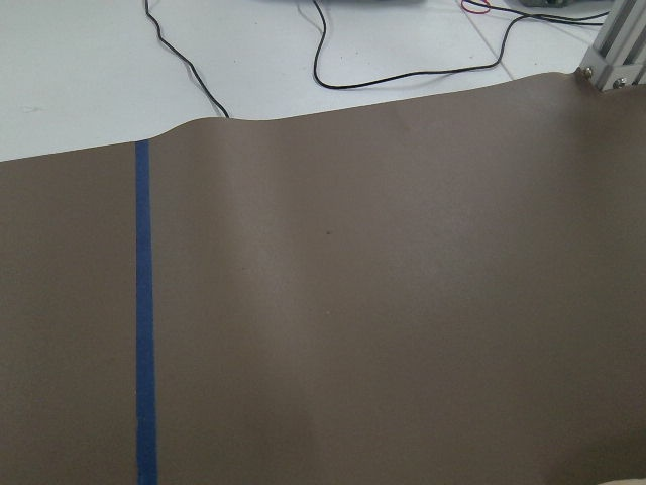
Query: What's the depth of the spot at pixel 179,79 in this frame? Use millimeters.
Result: 568mm
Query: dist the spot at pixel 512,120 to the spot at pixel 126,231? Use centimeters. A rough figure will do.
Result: 30cm
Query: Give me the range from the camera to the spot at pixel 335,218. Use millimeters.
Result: 318mm
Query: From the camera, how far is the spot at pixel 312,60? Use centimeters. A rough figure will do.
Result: 59cm
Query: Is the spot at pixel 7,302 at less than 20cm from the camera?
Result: no
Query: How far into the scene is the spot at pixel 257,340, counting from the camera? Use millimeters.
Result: 269mm
